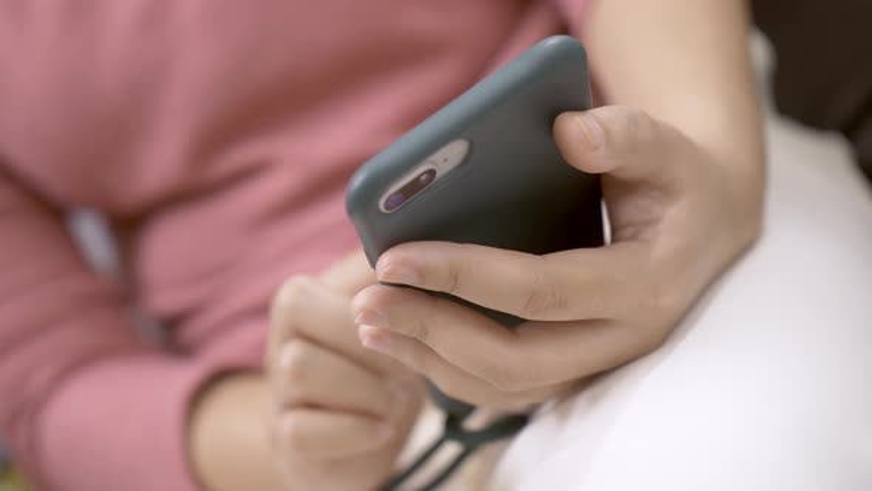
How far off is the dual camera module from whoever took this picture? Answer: 33.1 centimetres.
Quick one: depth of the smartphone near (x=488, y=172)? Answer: 34.8 centimetres.
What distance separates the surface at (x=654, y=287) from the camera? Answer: 37.1 centimetres.
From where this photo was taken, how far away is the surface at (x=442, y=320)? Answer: 34.9 centimetres.
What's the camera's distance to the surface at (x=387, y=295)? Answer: 33.9 centimetres.
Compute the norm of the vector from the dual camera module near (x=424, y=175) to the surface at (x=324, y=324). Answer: 11.3 centimetres.
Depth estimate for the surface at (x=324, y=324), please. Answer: 42.6 centimetres.
